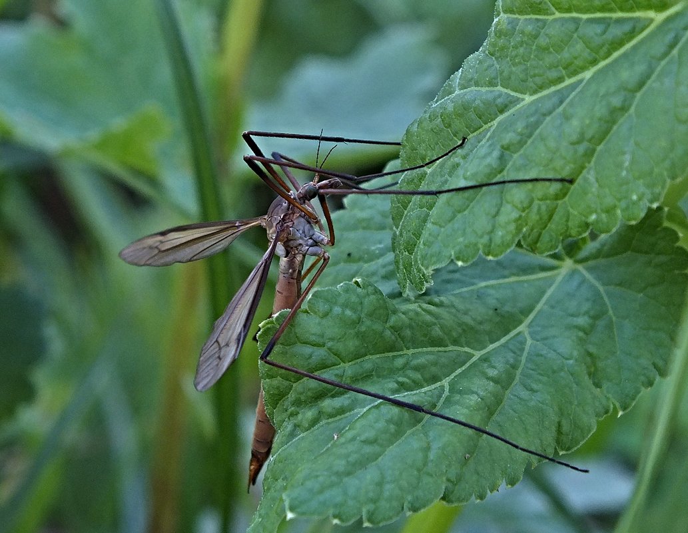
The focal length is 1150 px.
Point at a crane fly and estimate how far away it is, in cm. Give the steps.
Position in the image: (292, 251)
Opposite edges: (254, 482), (292, 135)
Span in pixels = sqrt((292 - 254)^2 + (482 - 135)^2) = 349 px
Physical span ≈ 2.8 cm
Distance from the camera = focal length * physical span / span in pixels = 1150 * 2.8 / 349 = 9.2 cm
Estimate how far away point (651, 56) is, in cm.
6.9
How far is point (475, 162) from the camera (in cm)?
7.2
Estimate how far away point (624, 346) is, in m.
0.07
